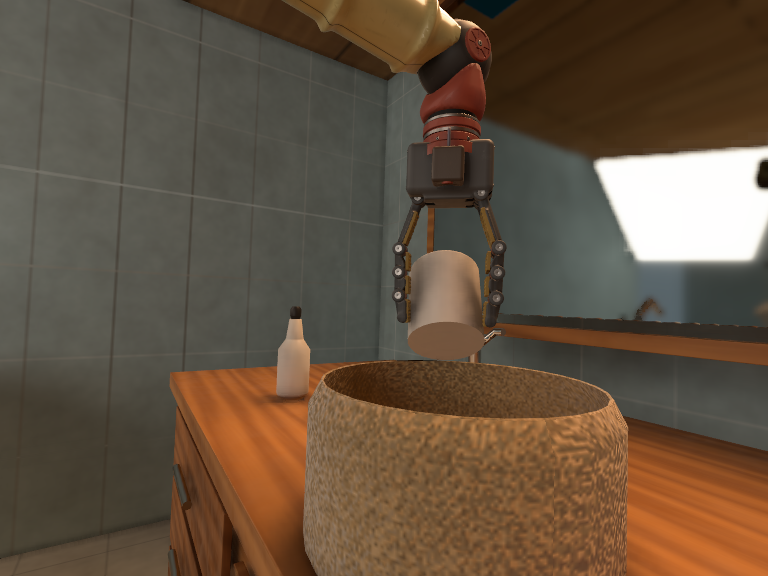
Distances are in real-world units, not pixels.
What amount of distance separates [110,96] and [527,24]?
1815 mm

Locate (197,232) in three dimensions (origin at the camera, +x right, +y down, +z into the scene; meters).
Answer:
(-0.951, -0.283, 2.040)

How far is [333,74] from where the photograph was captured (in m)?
2.466

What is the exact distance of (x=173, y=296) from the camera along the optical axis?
197.8 centimetres

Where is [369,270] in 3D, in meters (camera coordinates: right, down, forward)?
(-0.094, -0.113, 2.587)

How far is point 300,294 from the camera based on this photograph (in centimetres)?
233.3

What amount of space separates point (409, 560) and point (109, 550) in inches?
82.70

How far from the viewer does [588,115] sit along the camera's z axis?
1.050 metres

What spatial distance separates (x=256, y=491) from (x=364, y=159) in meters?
2.382

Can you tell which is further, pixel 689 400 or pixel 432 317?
pixel 689 400

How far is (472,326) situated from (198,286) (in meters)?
1.924

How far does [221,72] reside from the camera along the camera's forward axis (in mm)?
2113

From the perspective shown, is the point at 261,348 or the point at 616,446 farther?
the point at 261,348

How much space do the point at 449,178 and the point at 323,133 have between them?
2.231 meters

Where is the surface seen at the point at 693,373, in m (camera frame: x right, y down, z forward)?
(0.903, 0.249, 1.167)

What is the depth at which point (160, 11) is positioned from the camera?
77.31 inches

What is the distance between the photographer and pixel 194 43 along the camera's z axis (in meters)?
2.044

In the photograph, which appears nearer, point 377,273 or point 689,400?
point 689,400

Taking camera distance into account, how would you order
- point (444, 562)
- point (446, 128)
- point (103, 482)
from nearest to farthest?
point (444, 562) → point (446, 128) → point (103, 482)

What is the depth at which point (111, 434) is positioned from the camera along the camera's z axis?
6.018 feet

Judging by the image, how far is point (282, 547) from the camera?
0.343 m

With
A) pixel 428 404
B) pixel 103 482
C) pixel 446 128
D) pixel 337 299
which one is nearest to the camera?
pixel 446 128

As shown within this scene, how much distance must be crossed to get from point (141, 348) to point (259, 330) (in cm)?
55.8
